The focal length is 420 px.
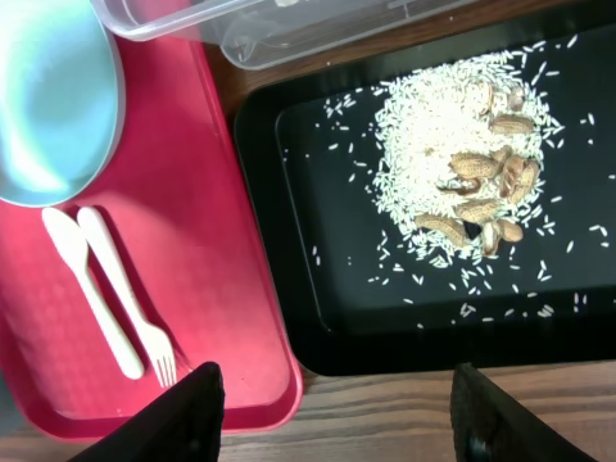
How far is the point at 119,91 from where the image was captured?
0.937 feet

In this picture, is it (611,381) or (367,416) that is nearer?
(611,381)

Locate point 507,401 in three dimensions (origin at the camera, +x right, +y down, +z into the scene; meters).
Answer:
(0.035, 0.030, 0.071)

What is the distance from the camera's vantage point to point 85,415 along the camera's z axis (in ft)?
1.338

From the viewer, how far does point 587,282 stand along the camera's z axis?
0.797ft

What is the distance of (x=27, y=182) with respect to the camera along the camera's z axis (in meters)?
0.345

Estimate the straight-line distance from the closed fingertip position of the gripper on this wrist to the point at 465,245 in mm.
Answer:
190

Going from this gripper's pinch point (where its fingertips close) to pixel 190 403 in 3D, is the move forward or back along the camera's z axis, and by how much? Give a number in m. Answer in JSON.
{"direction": "back", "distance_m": 0.019}

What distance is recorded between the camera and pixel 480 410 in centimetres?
7.3

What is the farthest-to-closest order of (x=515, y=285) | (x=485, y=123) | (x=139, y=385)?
(x=139, y=385), (x=515, y=285), (x=485, y=123)

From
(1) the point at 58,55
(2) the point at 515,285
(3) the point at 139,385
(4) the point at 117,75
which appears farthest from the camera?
(3) the point at 139,385

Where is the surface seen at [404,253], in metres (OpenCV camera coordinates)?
(0.065, 0.015, 0.273)

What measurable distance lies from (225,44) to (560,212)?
230 millimetres

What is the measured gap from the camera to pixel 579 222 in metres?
0.236

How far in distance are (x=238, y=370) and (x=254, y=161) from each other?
17.5 cm

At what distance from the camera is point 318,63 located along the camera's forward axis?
0.852 feet

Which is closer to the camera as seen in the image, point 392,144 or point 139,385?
point 392,144

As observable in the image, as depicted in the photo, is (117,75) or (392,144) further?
(117,75)

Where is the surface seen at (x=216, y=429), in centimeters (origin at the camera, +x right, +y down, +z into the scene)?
(-2.0, 4.3, 9.2)

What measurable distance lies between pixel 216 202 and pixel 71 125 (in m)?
0.127

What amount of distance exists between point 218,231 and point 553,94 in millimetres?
235

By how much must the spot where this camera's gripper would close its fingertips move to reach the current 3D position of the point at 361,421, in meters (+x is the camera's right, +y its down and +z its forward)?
(0.035, 0.111, 0.221)

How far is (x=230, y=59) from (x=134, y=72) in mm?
79

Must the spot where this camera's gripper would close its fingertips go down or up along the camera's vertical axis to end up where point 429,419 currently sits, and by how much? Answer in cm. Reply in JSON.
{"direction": "down", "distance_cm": 10.2}

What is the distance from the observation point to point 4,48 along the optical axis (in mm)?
324

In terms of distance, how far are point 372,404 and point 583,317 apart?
157mm

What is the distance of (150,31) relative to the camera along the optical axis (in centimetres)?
18.4
